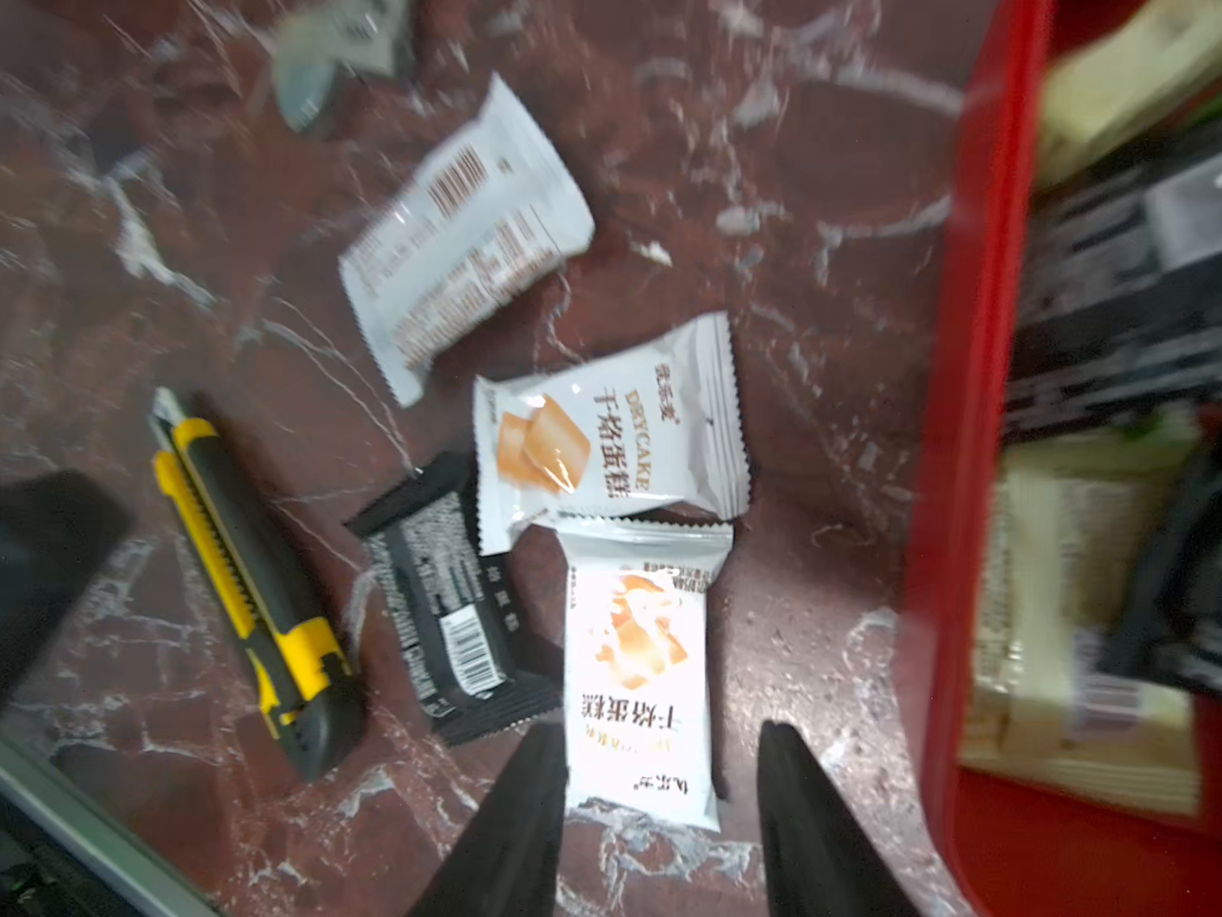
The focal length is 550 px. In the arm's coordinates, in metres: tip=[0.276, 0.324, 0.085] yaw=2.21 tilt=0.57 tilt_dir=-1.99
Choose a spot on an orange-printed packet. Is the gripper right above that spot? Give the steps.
Orange-printed packet: at (641, 570)
Where the gripper would land: (734, 625)
Offset right in the image ≈ -0.024 m
Offset up in the image ≈ 0.016 m
Image right, in the arm's axes = (cos(yaw), sin(yaw)) = (cos(2.21), sin(2.21)) = (-0.597, 0.803)
Image up, in the arm's axes = (-sin(yaw), cos(yaw)) = (-0.803, -0.597)
Move = offset right × image right + offset up × image up = -0.024 × (-0.597, 0.803) + 0.016 × (-0.803, -0.597) = (0.001, -0.029) m
New position = tip + move = (0.276, 0.324) + (0.001, -0.029) = (0.277, 0.295) m
Distance to move = √(0.001² + (-0.029)²) = 0.029 m
Lined up (within 0.02 m)? 0.029 ≥ 0.02, so no
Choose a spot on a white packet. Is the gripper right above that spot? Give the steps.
White packet: at (490, 218)
Where the gripper would land: (734, 625)
Offset right in the image ≈ -0.073 m
Offset up in the image ≈ 0.116 m
Image right, in the arm's axes = (cos(yaw), sin(yaw)) = (cos(2.21), sin(2.21)) = (-0.597, 0.803)
Image up, in the arm's axes = (-sin(yaw), cos(yaw)) = (-0.803, -0.597)
Move = offset right × image right + offset up × image up = -0.073 × (-0.597, 0.803) + 0.116 × (-0.803, -0.597) = (-0.050, -0.128) m
New position = tip + move = (0.276, 0.324) + (-0.050, -0.128) = (0.226, 0.196) m
Distance to move = √((-0.050)² + (-0.128)²) = 0.137 m
Lined up (within 0.02 m)? 0.137 ≥ 0.02, so no
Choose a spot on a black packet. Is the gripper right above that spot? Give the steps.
Black packet: at (485, 667)
Where the gripper would land: (734, 625)
Offset right in the image ≈ -0.078 m
Offset up in the image ≈ -0.016 m
Image right, in the arm's axes = (cos(yaw), sin(yaw)) = (cos(2.21), sin(2.21)) = (-0.597, 0.803)
Image up, in the arm's axes = (-sin(yaw), cos(yaw)) = (-0.803, -0.597)
Move = offset right × image right + offset up × image up = -0.078 × (-0.597, 0.803) + (-0.016) × (-0.803, -0.597) = (0.059, -0.053) m
New position = tip + move = (0.276, 0.324) + (0.059, -0.053) = (0.335, 0.271) m
Distance to move = √(0.059² + (-0.053)²) = 0.079 m
Lined up (within 0.02 m)? 0.079 ≥ 0.02, so no
